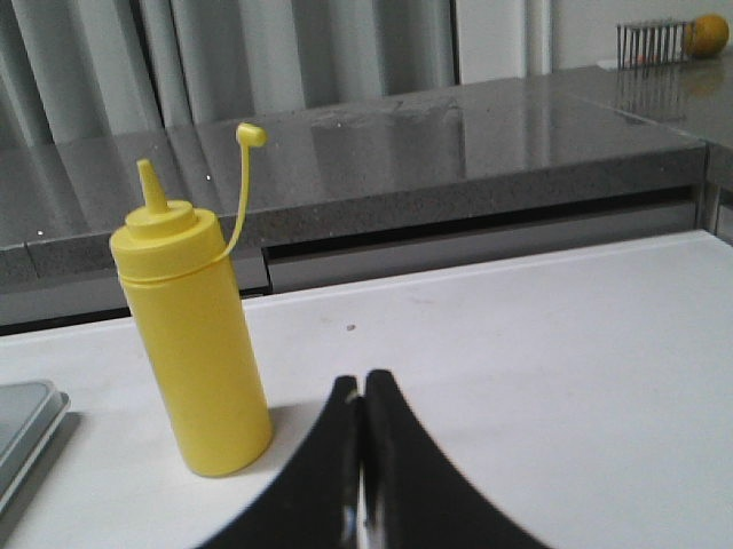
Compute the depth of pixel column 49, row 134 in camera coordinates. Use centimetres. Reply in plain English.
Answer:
The distance from the camera to pixel column 49, row 134 is 114.6 cm.
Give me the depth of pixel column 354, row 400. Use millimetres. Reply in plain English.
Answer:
Pixel column 354, row 400 sits 99 mm from the camera.
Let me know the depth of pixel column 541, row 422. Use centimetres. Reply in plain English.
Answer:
Along the camera's viewing axis, pixel column 541, row 422 is 37.4 cm out.
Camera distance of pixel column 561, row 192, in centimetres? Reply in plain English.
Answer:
Seen from the camera, pixel column 561, row 192 lies at a depth of 56.7 cm.
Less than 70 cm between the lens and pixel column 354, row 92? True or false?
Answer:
False.
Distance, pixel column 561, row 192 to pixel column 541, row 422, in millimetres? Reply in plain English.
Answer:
In the real scene, pixel column 561, row 192 and pixel column 541, row 422 are separated by 273 mm, point to point.
